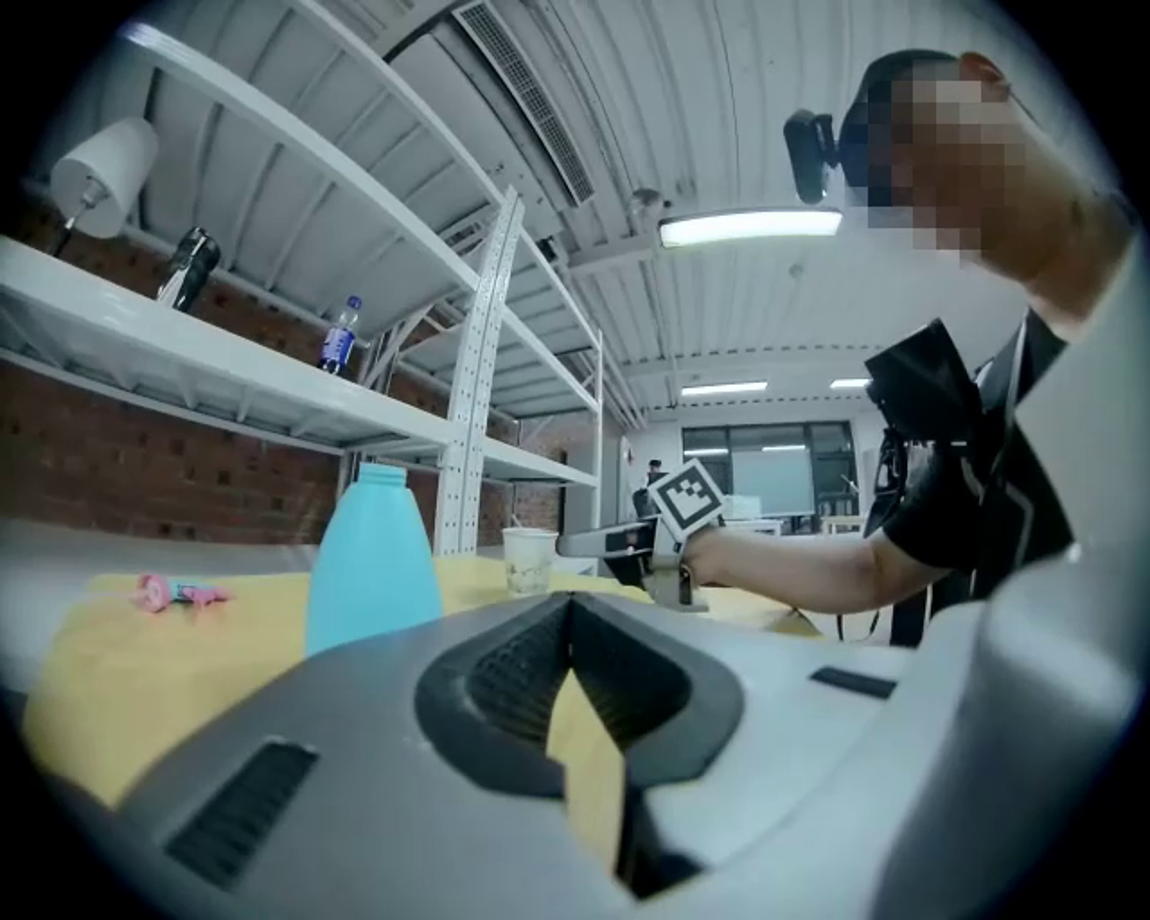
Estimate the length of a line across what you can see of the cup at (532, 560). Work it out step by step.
Actual span ≈ 5.8 cm
Endpoints: (505, 560), (550, 560)
Span in pixels = 550 − 505 = 45 px
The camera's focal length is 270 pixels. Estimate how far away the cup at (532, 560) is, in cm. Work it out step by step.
Distance = focal length × actual span ÷ span in pixels = 270 × 5.8 ÷ 45 = 34.8 cm
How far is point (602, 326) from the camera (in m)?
2.90
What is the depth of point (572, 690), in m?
0.15
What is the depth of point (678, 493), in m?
0.27
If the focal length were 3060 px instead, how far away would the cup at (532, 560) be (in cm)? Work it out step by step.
Distance = focal length × actual span ÷ span in pixels = 3060 × 5.8 ÷ 45 = 394.4 cm
